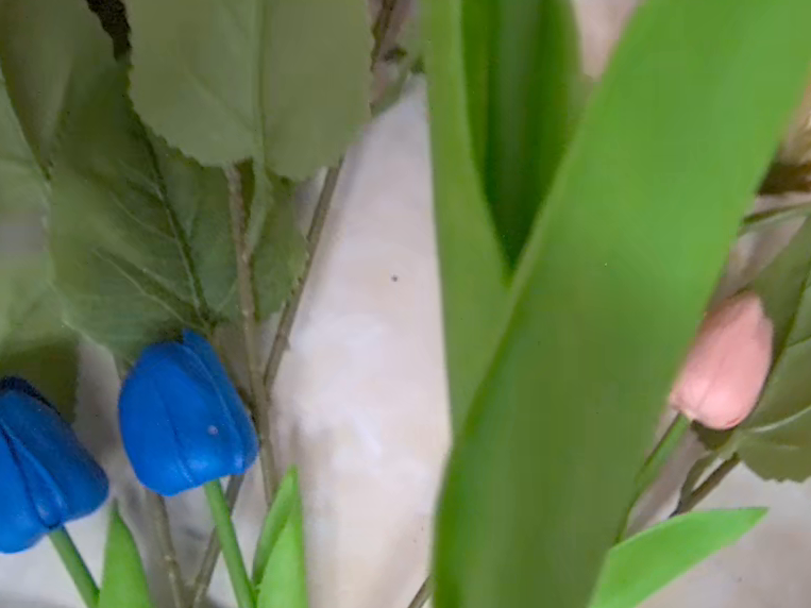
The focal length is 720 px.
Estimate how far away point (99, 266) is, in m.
0.204
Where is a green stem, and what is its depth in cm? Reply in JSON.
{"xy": [217, 491], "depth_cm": 20.5}
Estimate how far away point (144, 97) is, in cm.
19.2
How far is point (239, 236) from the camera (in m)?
0.216
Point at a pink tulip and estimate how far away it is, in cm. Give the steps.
Position in the image: (720, 385)
Opposite edges: (702, 425), (757, 296)
Apparent size = √((757 - 702)² + (425 - 296)²) = 140 px
True size ≈ 4.5 cm
Distance = focal length × true size / apparent size = 720 × 4.5 / 140 = 23.1 cm
